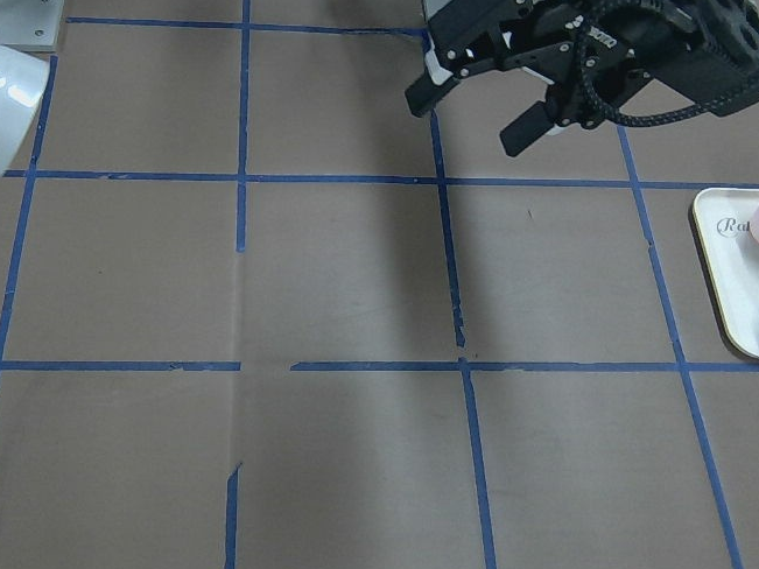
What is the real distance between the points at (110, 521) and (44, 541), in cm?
6.1
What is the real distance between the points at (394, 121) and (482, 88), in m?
0.13
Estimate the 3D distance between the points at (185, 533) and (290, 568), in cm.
10.4
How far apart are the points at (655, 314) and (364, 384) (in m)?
0.34
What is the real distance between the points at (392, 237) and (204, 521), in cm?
37.5
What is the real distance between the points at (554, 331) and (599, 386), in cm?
7.4
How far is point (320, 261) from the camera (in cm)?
91.6
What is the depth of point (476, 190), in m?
0.98
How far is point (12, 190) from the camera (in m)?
0.95
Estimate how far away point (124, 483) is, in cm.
78.8
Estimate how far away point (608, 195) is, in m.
0.98
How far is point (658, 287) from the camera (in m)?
0.92
